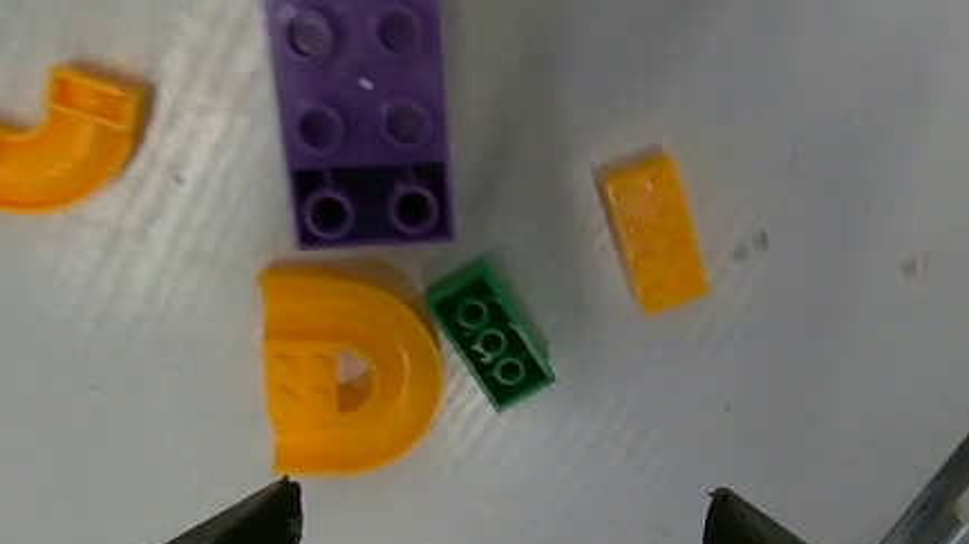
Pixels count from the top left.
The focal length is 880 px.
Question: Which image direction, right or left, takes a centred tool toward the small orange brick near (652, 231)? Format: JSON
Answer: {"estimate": "right"}

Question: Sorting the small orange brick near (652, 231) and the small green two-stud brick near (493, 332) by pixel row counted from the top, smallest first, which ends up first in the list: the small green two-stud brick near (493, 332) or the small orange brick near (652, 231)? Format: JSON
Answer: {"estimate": "the small orange brick"}

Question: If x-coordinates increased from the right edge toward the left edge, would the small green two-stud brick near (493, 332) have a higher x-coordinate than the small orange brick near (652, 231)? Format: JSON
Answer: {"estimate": "yes"}

